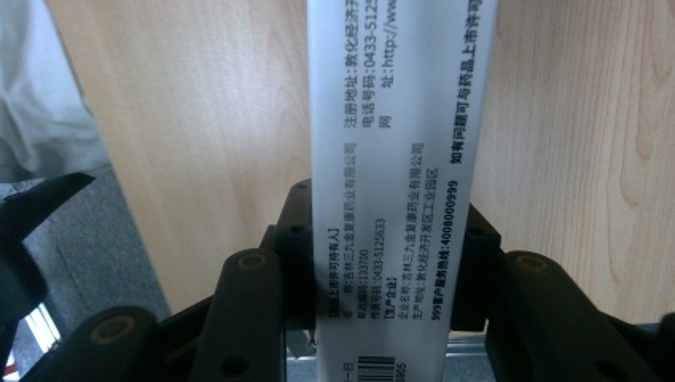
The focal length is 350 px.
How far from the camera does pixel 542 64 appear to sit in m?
0.201

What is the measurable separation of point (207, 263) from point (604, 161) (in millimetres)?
286

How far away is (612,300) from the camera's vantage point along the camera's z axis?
0.268 m

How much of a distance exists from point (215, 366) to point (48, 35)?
0.971 ft

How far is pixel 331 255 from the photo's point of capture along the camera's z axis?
0.074 meters

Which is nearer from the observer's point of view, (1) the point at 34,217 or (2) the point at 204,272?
(2) the point at 204,272

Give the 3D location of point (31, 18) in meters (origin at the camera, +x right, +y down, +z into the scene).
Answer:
(-0.208, -0.117, 0.235)

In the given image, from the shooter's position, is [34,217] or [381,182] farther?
[34,217]

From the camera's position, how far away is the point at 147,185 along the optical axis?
0.240 metres

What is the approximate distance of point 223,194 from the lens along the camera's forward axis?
242mm

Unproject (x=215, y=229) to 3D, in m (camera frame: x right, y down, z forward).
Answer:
(-0.089, 0.029, 0.253)

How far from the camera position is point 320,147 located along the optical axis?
0.065 m

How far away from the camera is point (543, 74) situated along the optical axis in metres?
0.203

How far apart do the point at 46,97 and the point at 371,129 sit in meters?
0.303

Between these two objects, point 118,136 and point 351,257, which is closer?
point 351,257

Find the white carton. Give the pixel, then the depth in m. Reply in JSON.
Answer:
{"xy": [394, 183], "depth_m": 0.067}

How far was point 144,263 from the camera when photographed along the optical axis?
1.019m

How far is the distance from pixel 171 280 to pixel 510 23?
294 millimetres
